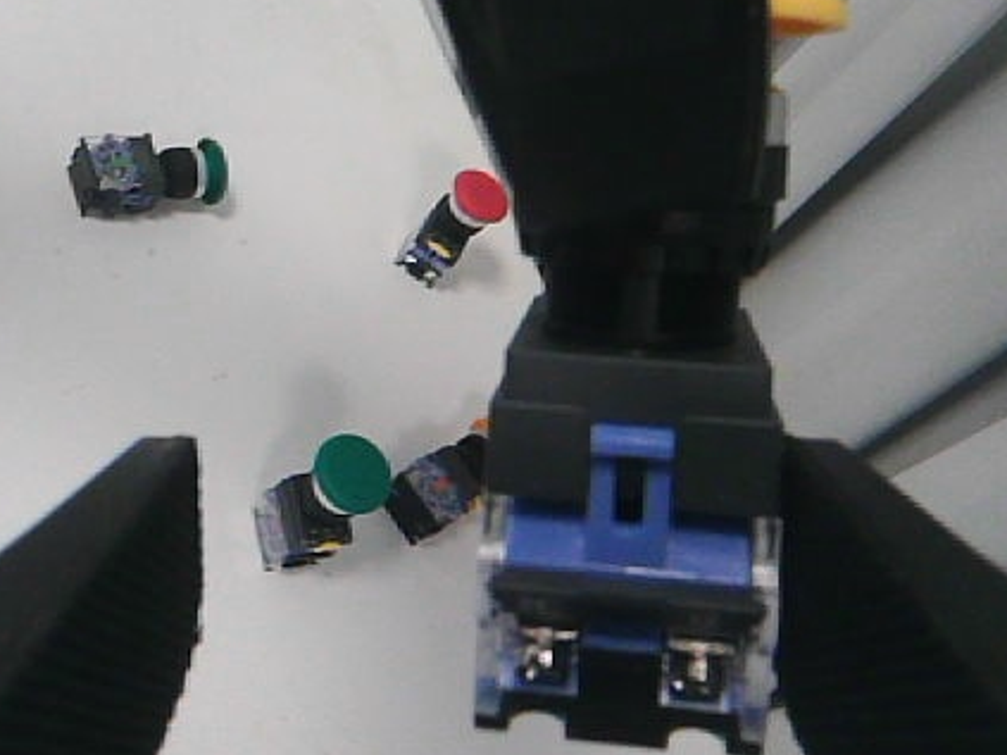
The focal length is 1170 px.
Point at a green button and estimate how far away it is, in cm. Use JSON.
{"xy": [348, 463], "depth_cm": 54.0}
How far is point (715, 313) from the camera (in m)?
0.12
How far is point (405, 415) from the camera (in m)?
0.68
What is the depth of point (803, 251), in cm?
66.5
